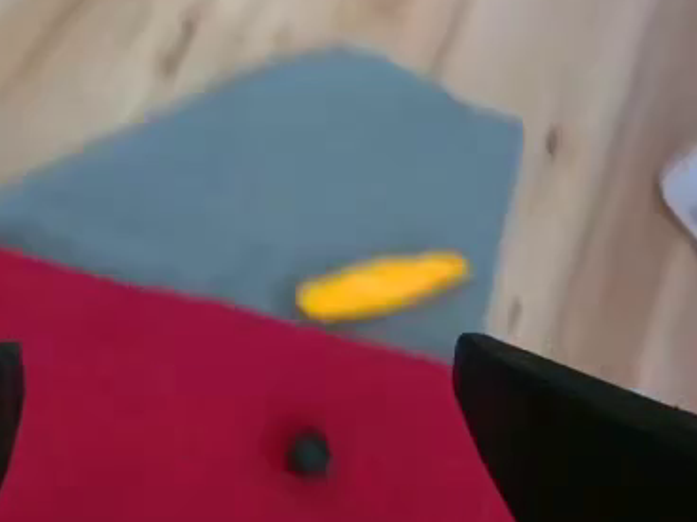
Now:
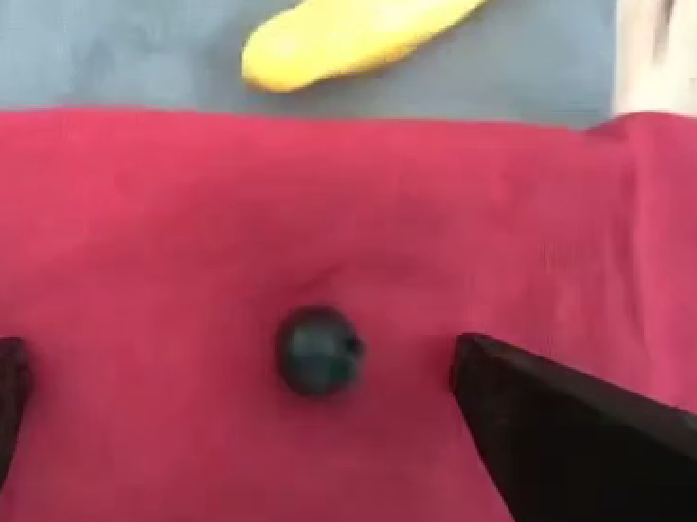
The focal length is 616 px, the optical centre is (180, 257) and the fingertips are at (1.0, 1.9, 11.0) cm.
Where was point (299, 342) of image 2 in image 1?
[301, 446]
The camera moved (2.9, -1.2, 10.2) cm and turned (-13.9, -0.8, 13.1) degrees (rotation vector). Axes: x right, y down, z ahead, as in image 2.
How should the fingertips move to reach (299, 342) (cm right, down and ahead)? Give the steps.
Match in image 1: (301, 446)
Lens distortion: small
Without the rotation = (301, 446) rotated by (13.9, 0.8, -13.1) degrees = (327, 261)
Parallax in y = 261 - 342 = -81 px
Pixels from centre = 261 - 257 = 4 px
Depth = (focal length * move down - pixels from centre * move ahead) / parallax = (616 * (-1.2) - 4 * 10.2) / (-81) = (-739.2 - 40.8) / (-81) = -780 / (-81) = 9.6 cm
Right of the camera = (x - centre x) * depth / focal length = (299 - 180) * 9.6 / 616 = 1.9 cm
Down from the camera = (y - centre y) * depth / focal length = (342 - 257) * 9.6 / 616 = 1.3 cm
From the fingertips = (right, down, depth) - fingertips = (1.9, 1.3, 9.6) - (1.0, 1.9, 11.0) = (0.9, -0.6, -1.4) cm
Between the fingers? yes
